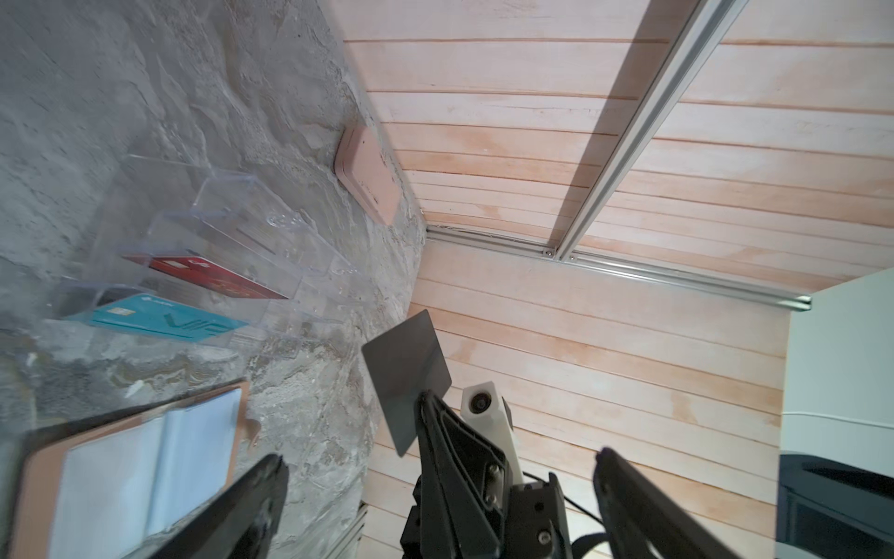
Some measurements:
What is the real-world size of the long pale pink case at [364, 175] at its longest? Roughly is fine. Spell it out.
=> One hundred fifty-four millimetres.
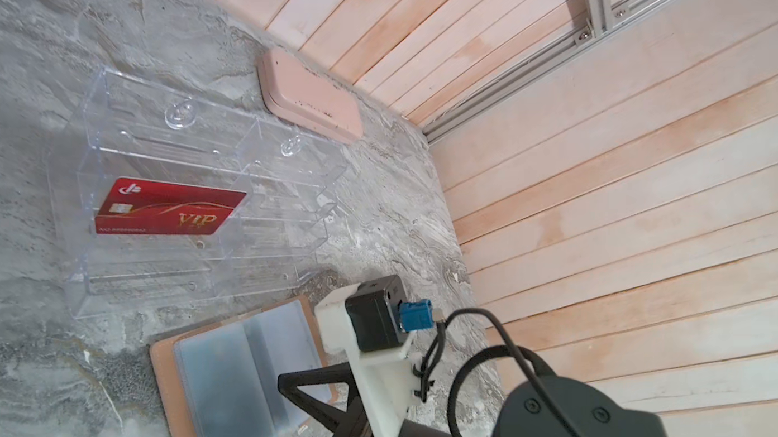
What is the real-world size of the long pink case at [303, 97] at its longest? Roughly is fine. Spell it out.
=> One hundred fifty-seven millimetres.
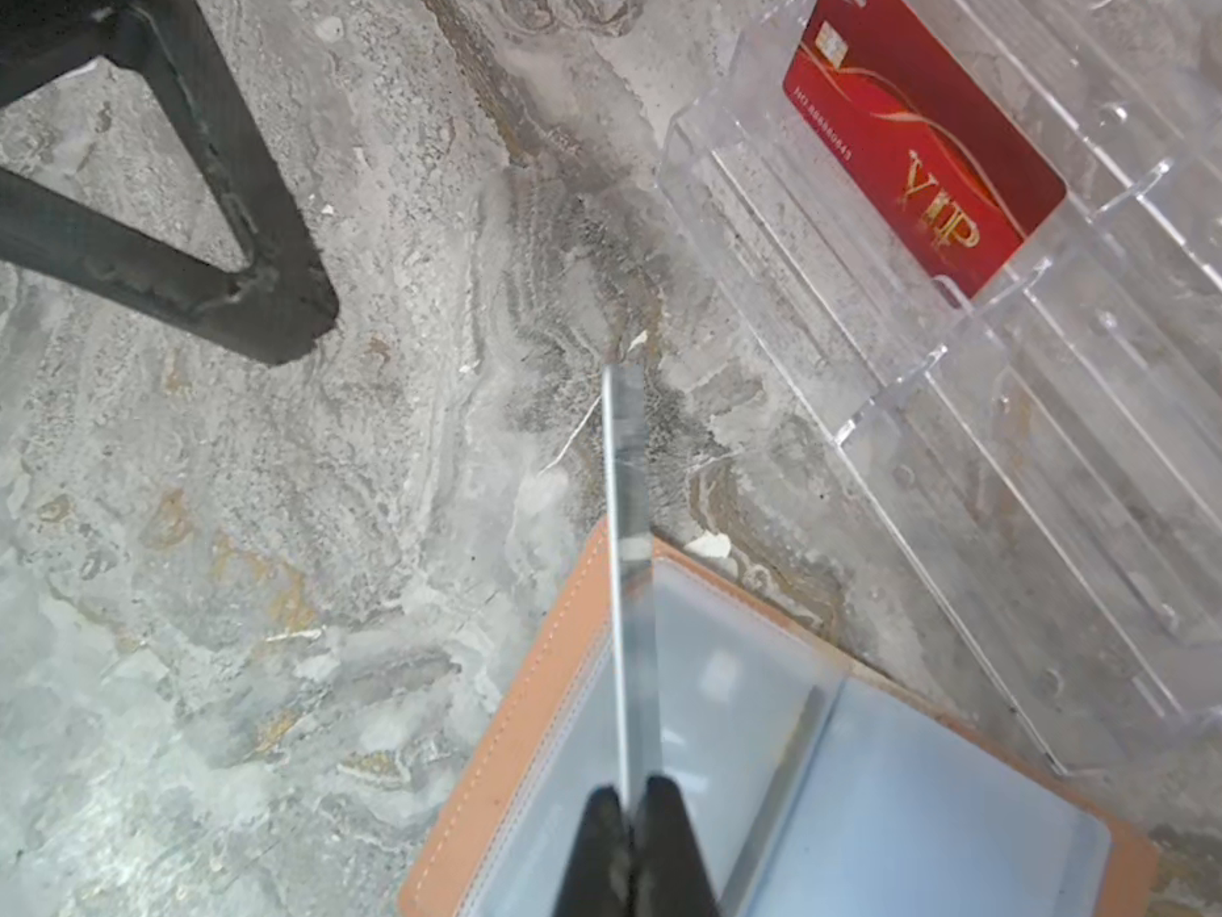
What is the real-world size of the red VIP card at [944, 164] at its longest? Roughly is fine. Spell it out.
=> Eighty-five millimetres.
